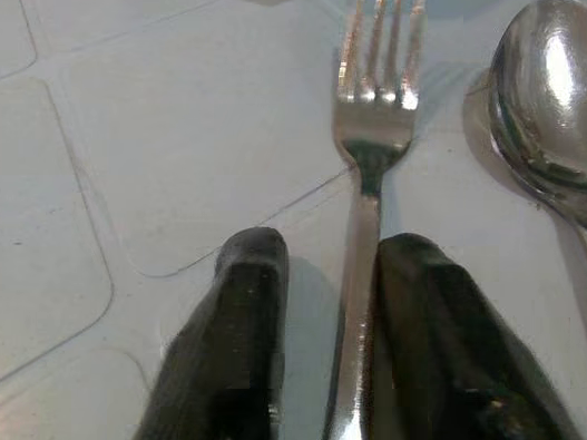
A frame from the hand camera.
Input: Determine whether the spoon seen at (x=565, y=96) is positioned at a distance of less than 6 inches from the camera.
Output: yes
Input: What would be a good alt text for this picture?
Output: Two dark gripper fingers straddle the handle of a metal fork on a pale surface, with a spoon nearby.
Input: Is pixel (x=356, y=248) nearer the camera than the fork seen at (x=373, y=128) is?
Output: yes
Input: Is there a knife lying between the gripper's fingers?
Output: No
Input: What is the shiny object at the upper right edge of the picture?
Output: A metal spoon
